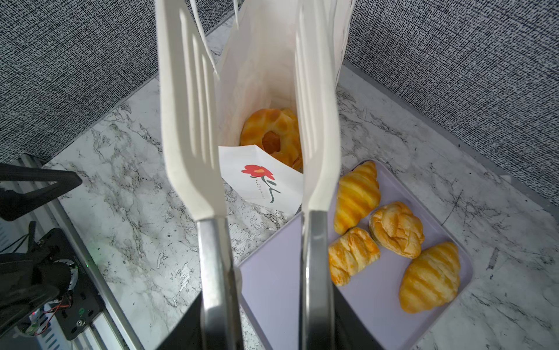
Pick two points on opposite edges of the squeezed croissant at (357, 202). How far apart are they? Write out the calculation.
Real span ≈ 11.4 cm
Endpoints: (355, 225), (362, 163)
Apparent span = √((362 - 355)² + (225 - 163)²) = 62 px
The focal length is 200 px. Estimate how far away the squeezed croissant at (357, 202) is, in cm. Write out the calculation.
Distance from the camera = focal length × real span / apparent span = 200 × 11.4 / 62 = 36.8 cm
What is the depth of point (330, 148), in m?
0.065
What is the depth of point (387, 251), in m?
0.372
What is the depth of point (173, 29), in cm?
6.8
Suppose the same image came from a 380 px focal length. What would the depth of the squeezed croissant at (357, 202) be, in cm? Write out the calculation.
Distance from the camera = focal length × real span / apparent span = 380 × 11.4 / 62 = 69.9 cm
